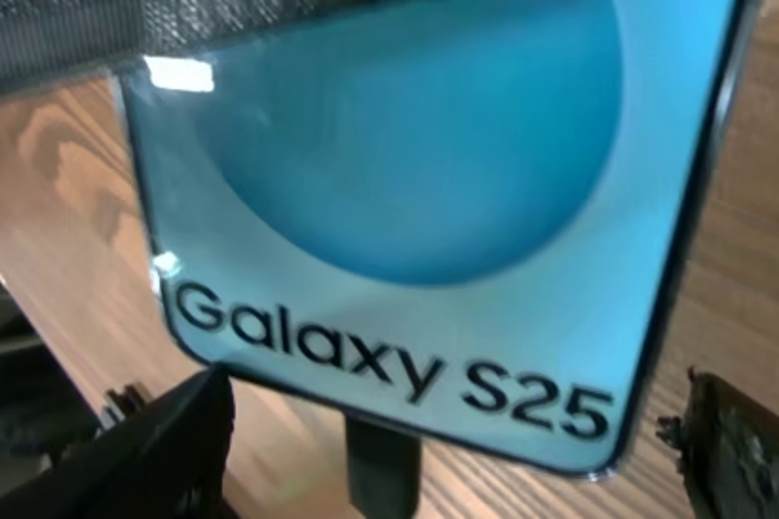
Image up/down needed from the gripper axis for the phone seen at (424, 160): Up.
